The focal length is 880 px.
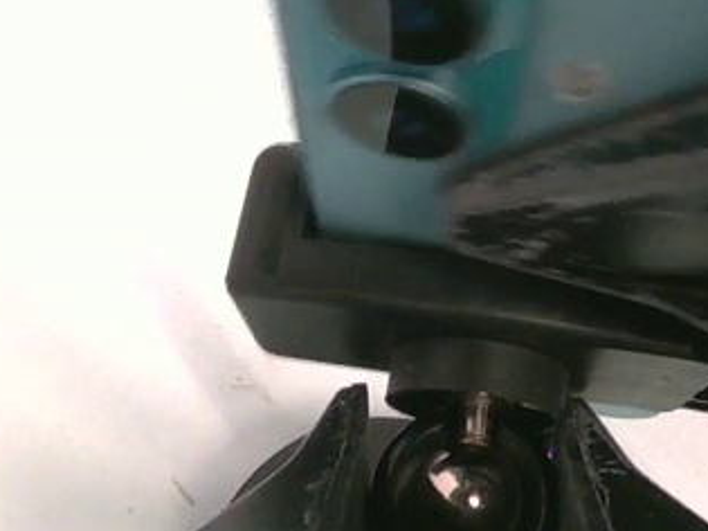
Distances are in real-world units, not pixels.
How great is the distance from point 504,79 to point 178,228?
25.1 cm

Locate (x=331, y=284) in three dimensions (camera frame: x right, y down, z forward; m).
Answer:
(-0.003, 0.003, 0.123)

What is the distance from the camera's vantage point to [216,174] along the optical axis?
1.102 feet

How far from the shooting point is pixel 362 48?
86 mm

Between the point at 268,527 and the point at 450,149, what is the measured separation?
0.045 meters

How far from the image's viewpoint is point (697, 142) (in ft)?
0.251

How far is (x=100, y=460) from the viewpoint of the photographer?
0.953 ft

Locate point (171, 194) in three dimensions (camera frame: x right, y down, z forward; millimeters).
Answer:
(-64, -25, 330)

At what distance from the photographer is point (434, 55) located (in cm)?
8.5

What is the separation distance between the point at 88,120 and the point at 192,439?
0.415 feet

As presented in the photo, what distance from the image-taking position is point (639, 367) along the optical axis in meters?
0.126

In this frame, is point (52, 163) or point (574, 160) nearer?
point (574, 160)

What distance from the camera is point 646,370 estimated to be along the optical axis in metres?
0.126

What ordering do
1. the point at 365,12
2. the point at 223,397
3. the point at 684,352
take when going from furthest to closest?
the point at 223,397, the point at 684,352, the point at 365,12

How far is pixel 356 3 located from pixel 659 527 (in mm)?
59

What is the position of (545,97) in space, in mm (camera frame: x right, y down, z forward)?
(19, -17, 87)

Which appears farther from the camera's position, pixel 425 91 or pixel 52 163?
pixel 52 163

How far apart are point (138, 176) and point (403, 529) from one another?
0.264 meters

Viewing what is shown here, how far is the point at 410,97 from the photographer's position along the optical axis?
3.62 inches

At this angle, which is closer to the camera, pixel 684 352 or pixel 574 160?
pixel 574 160

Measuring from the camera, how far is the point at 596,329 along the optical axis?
0.119 metres

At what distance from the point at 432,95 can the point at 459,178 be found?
15 mm

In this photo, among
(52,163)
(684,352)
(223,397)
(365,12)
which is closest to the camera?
(365,12)
